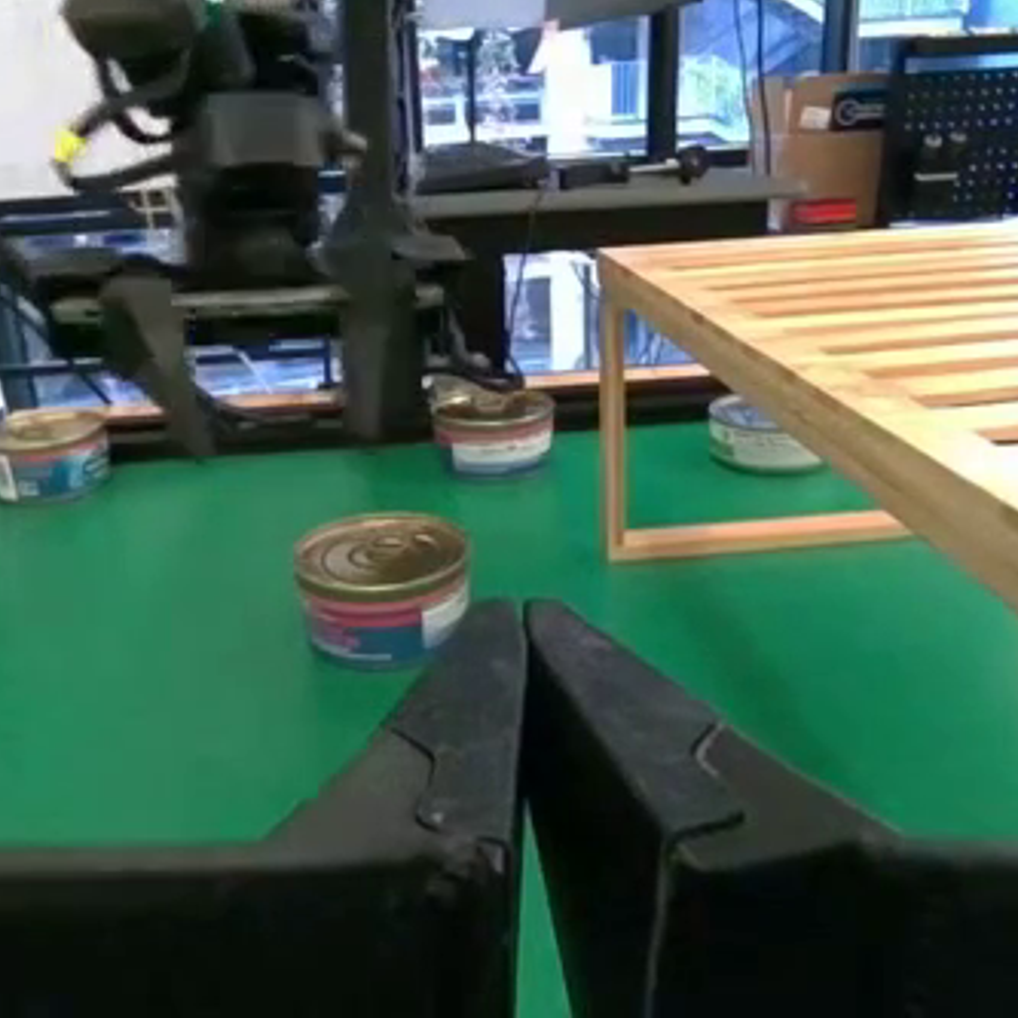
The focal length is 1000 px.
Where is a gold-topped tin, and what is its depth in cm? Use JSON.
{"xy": [377, 588], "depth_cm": 44.5}
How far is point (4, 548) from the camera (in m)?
0.62
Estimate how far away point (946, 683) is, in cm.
43.6
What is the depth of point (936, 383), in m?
0.25
